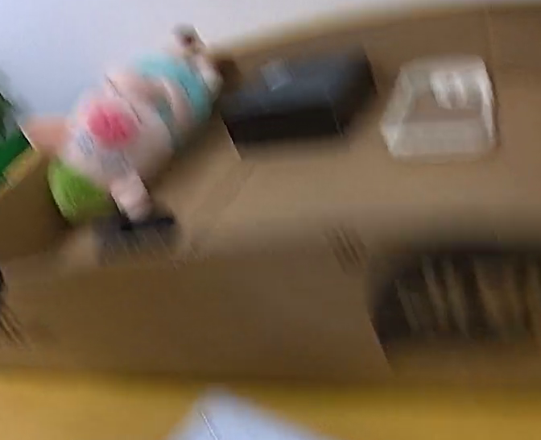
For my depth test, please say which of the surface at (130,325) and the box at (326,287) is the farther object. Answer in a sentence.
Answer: As for the surface at (130,325) and the box at (326,287), the farther away is the surface at (130,325).
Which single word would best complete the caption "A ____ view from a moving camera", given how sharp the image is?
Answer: Blurry
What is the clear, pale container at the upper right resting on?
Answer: The clear container is resting on a brown cardboard surface.
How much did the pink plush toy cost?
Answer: The photo doesn't show what the plush toy cost, so I can't tell.
